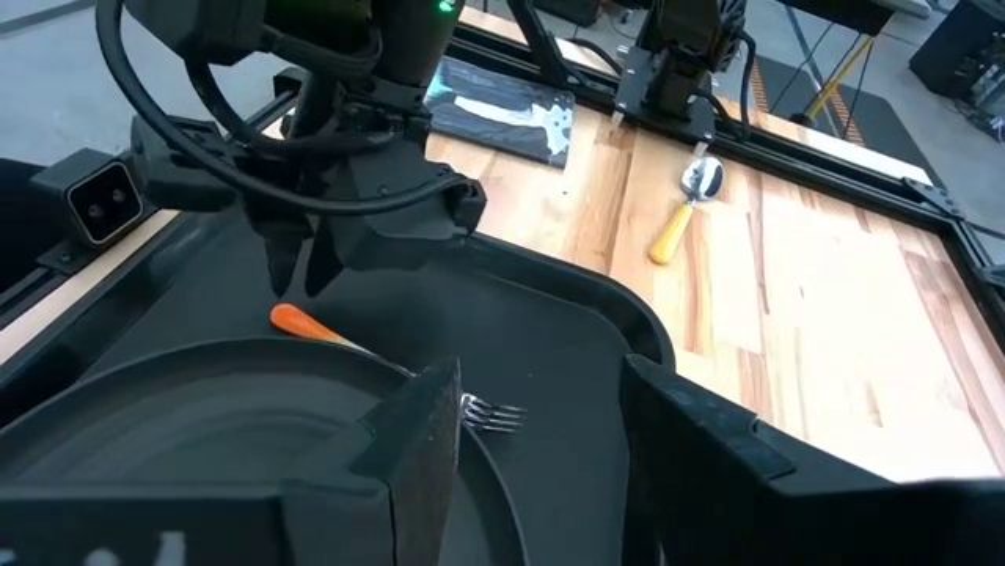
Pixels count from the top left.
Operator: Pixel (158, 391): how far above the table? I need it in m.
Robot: 0.025
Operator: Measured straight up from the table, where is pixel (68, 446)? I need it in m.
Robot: 0.025
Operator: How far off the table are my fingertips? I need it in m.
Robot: 0.196
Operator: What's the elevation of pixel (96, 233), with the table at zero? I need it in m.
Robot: 0.019
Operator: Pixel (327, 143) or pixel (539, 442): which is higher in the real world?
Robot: pixel (327, 143)
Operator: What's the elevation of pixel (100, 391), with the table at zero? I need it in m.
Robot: 0.033
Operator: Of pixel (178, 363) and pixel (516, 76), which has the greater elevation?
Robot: pixel (178, 363)
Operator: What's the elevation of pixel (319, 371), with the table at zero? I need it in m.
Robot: 0.029
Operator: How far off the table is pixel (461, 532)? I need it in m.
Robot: 0.025
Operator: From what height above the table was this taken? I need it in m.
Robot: 0.285
